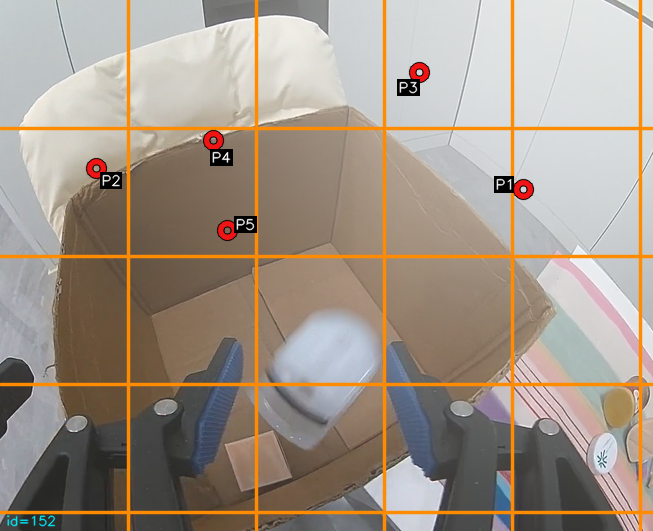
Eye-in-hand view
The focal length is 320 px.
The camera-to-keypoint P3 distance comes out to 1068 millimeters.
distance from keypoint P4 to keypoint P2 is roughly 220 millimeters
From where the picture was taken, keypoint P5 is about 343 millimeters away.
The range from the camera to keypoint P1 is 1188 millimeters.
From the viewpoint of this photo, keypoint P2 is 326 millimeters away.
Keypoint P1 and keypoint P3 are 681 millimeters apart.
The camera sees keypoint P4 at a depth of 252 millimeters.
